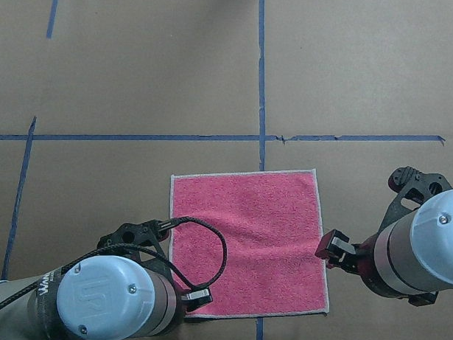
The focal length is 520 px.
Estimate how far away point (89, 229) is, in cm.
83.4
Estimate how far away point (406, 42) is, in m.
0.974
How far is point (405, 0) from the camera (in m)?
1.012
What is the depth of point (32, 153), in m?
0.889
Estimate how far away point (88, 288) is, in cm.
45.3
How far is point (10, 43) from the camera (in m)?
0.968
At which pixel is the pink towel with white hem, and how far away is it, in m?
(250, 237), 0.829 m
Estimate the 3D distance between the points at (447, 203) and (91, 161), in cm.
67.0
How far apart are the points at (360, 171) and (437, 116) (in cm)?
18.0
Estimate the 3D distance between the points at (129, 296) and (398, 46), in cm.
73.7
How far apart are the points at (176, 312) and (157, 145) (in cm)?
37.3
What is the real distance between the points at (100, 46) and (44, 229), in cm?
36.3
